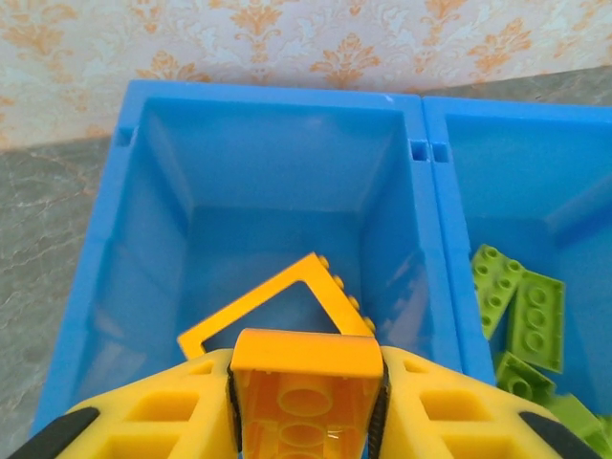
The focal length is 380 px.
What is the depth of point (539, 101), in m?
0.36
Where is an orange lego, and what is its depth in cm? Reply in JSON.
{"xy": [326, 286], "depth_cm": 22.9}
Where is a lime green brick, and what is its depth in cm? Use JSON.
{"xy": [517, 377], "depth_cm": 22.7}
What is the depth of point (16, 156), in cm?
29.6
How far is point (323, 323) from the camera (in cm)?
24.9
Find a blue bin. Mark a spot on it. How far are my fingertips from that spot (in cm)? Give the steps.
Where the fingertips would meet: at (306, 369), depth ≈ 9.4 cm
Blue bin: at (230, 182), depth ≈ 25.4 cm
Forward = object depth - fingertip depth = 25.4 - 9.4 = 16.0 cm
Right of the fingertips ≈ -4.9 cm
Down from the fingertips ≈ -6.7 cm
Straight-line distance = √(forward² + right² + down²) = √(16.0² + (-4.9)² + (-6.7)²) = 18.0 cm
